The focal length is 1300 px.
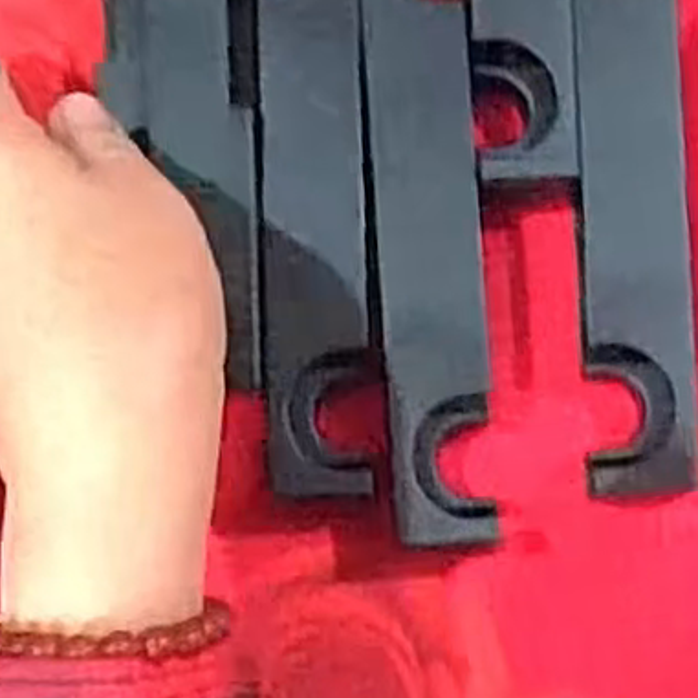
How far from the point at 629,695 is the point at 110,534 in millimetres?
168

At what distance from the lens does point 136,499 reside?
0.283 metres

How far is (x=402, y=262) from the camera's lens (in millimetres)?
370

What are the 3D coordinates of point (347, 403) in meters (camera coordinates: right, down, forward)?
(-0.001, 0.016, 0.373)

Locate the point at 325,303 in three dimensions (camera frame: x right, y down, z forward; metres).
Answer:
(-0.007, -0.013, 0.372)

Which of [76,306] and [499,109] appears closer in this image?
[76,306]

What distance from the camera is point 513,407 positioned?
0.382 meters

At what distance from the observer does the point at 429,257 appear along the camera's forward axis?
370 millimetres

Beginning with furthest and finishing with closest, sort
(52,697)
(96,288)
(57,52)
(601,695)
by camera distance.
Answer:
(57,52)
(601,695)
(96,288)
(52,697)

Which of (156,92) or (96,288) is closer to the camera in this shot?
(96,288)

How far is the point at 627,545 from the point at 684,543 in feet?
0.053

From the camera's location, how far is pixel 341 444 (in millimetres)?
374

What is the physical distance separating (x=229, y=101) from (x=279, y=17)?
0.031 metres

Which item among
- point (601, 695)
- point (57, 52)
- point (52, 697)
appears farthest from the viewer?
point (57, 52)

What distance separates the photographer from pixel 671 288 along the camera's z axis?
36.6 cm

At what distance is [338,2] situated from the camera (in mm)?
389

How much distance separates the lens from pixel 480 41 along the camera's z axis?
1.258 ft

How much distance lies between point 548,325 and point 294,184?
85 millimetres

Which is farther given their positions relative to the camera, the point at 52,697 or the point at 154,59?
the point at 154,59

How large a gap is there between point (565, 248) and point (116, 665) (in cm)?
19.1

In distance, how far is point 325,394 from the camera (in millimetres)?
373

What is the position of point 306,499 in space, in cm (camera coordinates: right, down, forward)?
(-1.2, 4.3, 37.3)

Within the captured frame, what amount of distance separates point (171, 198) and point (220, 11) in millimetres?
86
